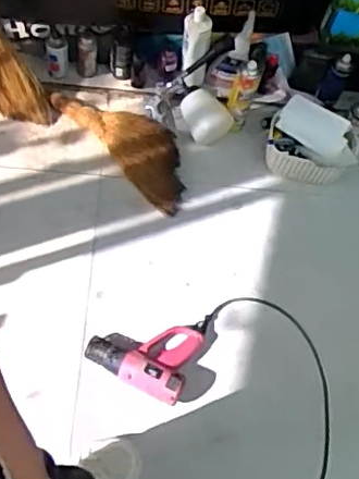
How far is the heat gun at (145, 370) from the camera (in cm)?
143.5
